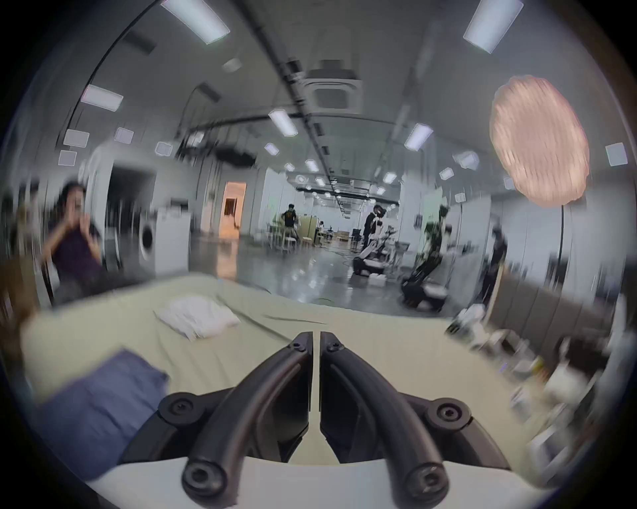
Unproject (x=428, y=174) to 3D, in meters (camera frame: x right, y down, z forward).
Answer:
(3.562, -2.638, 5.086)

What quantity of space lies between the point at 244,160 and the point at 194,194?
7.629 ft

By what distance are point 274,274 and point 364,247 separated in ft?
7.03

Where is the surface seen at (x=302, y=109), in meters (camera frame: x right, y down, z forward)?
(-0.379, -3.356, 3.476)

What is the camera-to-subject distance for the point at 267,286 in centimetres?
248.0

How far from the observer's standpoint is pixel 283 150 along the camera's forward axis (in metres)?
6.21

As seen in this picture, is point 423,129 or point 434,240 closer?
point 434,240

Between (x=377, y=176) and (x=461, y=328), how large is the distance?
6.80 meters

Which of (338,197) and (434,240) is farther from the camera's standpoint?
(338,197)

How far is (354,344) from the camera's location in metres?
0.61

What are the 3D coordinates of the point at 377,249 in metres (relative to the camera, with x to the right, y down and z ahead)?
(1.295, -0.136, 4.060)

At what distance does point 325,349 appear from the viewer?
0.09 m

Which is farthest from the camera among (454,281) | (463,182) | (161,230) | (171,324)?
(463,182)

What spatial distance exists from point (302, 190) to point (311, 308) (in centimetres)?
622.4

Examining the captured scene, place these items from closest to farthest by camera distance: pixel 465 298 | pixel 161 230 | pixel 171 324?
pixel 171 324
pixel 161 230
pixel 465 298

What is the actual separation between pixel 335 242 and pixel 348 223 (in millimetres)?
874

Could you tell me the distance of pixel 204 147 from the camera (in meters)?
5.27

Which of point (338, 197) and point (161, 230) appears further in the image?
point (338, 197)

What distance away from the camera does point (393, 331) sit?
0.75 meters

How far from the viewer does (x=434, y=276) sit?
143.61 inches

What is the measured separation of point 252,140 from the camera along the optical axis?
561.8 cm

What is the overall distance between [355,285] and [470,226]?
225.0cm

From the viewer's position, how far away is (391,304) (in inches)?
96.04
